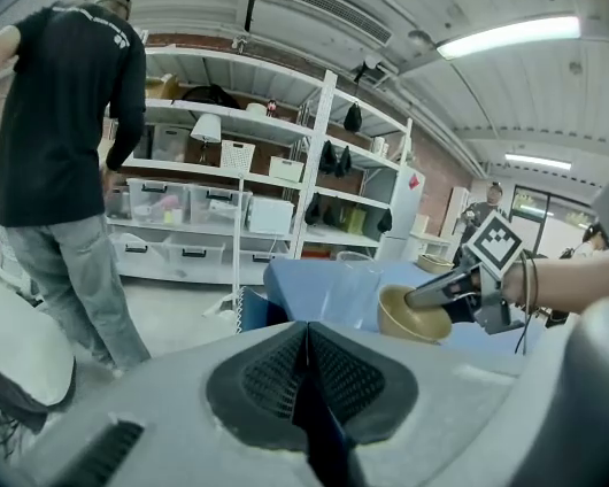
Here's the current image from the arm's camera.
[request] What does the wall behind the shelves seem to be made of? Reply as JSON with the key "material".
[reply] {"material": "brick"}
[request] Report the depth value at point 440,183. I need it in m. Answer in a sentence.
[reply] Point 440,183 sits about 2.89 metres away.
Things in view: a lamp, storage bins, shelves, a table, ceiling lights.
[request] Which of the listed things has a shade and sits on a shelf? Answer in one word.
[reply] Lamp
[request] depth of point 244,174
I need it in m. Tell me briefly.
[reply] Looks like 1.15 metres.
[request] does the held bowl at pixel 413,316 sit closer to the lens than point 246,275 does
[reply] yes
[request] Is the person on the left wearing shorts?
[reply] No, long pants.
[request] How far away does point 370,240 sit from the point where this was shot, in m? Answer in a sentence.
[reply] The camera is 1.84 metres from point 370,240.
